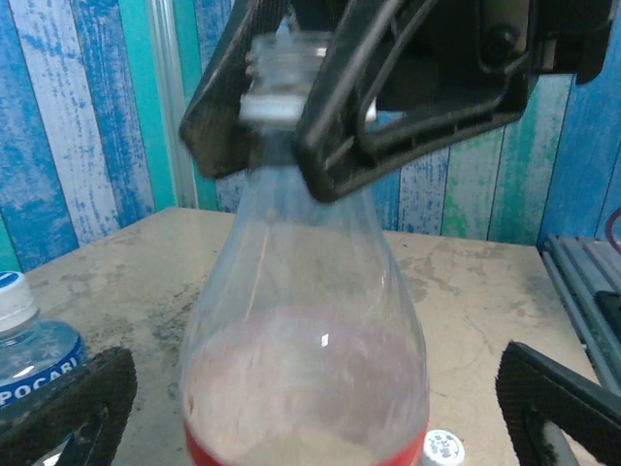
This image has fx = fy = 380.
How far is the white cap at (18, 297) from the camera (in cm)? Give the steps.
Actual span ≈ 2.6 cm
Edges: (18, 272), (18, 324)
Span in pixels = 324 - 272 = 52 px
Depth = focal length × actual span / span in pixels = 380 × 2.6 / 52 = 19.0 cm
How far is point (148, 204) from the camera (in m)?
0.78
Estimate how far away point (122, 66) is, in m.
0.69
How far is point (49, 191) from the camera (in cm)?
58.2
